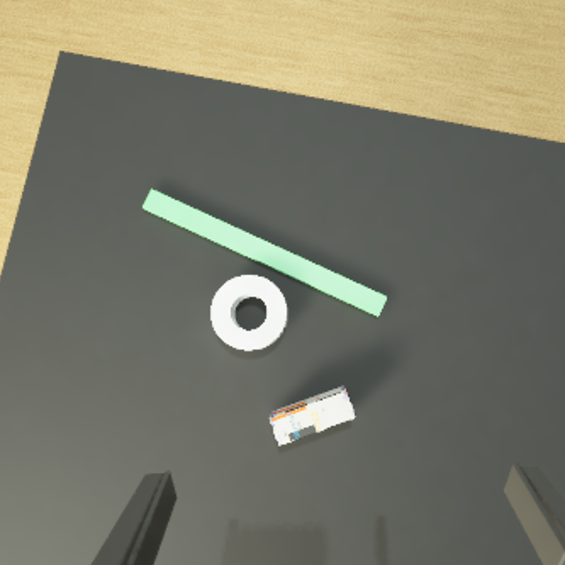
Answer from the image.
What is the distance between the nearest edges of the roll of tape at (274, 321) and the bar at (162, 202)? 1.4 centimeters
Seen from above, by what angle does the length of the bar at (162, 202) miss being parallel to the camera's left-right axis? 25 deg
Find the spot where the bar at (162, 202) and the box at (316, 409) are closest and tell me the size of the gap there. 7.1 centimeters
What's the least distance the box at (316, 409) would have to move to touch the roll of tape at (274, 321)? 5.7 centimeters
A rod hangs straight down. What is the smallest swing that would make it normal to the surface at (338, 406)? 1 deg
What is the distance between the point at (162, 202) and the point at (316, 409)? 23.4 centimeters
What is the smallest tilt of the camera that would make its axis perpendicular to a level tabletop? 10 deg
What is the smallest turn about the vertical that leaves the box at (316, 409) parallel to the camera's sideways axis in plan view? 19 deg
